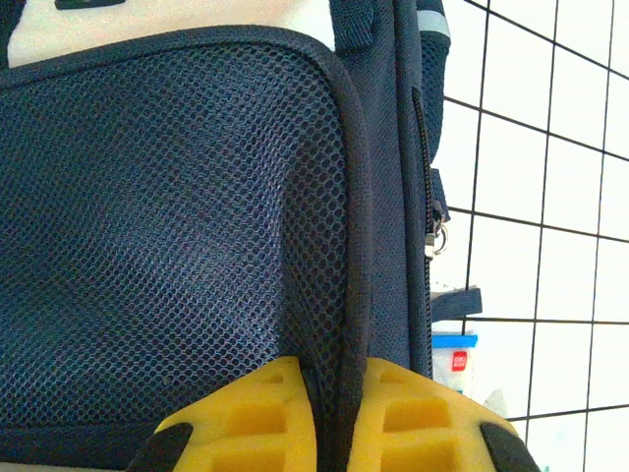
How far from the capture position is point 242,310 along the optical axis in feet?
0.292

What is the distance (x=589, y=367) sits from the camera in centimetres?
44.3

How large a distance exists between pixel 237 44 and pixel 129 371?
0.262ft

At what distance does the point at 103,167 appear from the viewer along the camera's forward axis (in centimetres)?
9.1

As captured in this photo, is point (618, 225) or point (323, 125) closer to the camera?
point (323, 125)

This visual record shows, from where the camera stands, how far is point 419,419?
66mm

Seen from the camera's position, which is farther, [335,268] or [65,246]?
[65,246]

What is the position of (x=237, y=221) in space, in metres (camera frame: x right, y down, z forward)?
(-0.017, -0.004, 0.088)

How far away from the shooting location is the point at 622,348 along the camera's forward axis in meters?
0.470

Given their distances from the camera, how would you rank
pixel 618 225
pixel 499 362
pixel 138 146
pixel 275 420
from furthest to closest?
pixel 618 225, pixel 499 362, pixel 138 146, pixel 275 420

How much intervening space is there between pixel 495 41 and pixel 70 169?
0.415m

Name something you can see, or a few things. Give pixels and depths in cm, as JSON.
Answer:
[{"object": "backpack", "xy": [147, 197], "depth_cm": 9.0}]

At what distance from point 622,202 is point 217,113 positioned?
0.554 m

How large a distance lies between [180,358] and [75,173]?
0.051m

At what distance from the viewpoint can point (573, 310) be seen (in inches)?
16.99

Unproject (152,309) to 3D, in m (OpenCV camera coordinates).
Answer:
(-0.038, 0.017, 0.092)

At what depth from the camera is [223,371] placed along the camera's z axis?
0.091 meters

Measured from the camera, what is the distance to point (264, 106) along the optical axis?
0.275 feet
